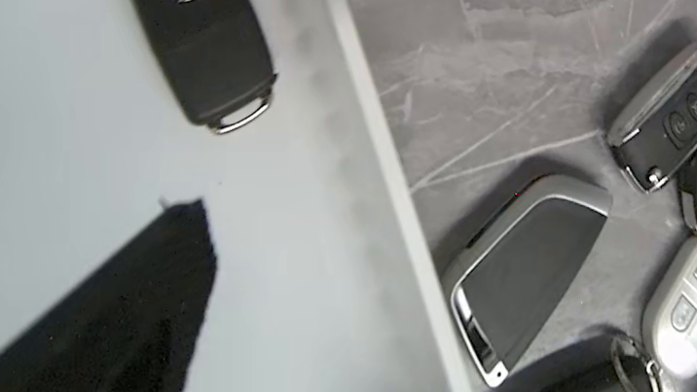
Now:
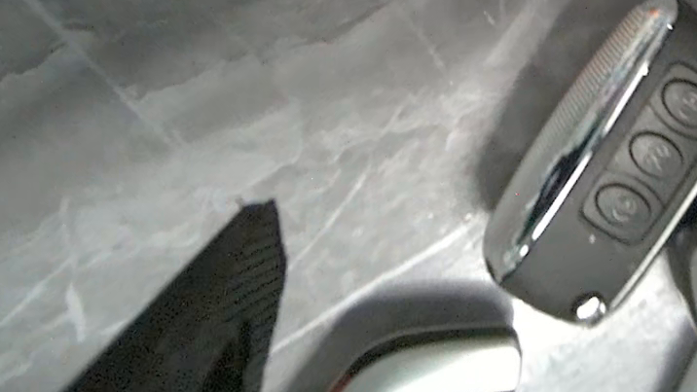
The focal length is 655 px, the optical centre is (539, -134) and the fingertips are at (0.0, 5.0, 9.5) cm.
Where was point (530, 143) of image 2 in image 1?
[629, 99]
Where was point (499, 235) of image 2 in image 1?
[616, 132]
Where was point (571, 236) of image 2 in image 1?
[656, 134]
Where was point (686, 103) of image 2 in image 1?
out of view
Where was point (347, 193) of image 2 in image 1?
[544, 94]
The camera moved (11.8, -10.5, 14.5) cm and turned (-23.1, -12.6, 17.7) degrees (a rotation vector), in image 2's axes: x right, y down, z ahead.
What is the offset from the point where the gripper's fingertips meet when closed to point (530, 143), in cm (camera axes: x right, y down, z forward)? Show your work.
In image 1: (629, 99)
Lens distortion: small
With the camera's turn undone = (629, 99) rotated by (23.1, 12.6, -17.7) degrees = (802, -227)
Parallax in y = -227 - 143 = -370 px
Pixels from centre = -227 - (-134) = -93 px
Depth = (focal length * move down - pixels from centre * move ahead) / parallax = (655 * (-10.5) - (-93) * 14.5) / (-370) = (-6877.5 - (-1348.5)) / (-370) = -5529 / (-370) = 14.9 cm
Right of the camera ≈ -0.2 cm
Down from the camera ≈ 5.9 cm
Offset = (right, down, depth) - fingertips = (-0.2, 5.9, 14.9) - (0.0, 5.0, 9.5) = (-0.2, 0.9, 5.4) cm
Would closing now pinch that exact spot? no
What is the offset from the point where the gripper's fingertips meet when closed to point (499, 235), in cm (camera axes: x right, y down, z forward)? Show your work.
In image 1: (616, 132)
Lens distortion: small
With the camera's turn undone = (616, 132) rotated by (23.1, 12.6, -17.7) degrees = (795, -193)
Parallax in y = -193 - 235 = -428 px
Pixels from centre = -193 - (-134) = -59 px
Depth = (focal length * move down - pixels from centre * move ahead) / parallax = (655 * (-10.5) - (-59) * 14.5) / (-428) = (-6877.5 - (-855.5)) / (-428) = -6022 / (-428) = 14.1 cm
Right of the camera ≈ -0.8 cm
Down from the camera ≈ 7.5 cm
Offset = (right, down, depth) - fingertips = (-0.8, 7.5, 14.1) - (0.0, 5.0, 9.5) = (-0.8, 2.5, 4.6) cm
Would closing now pinch that exact spot? no
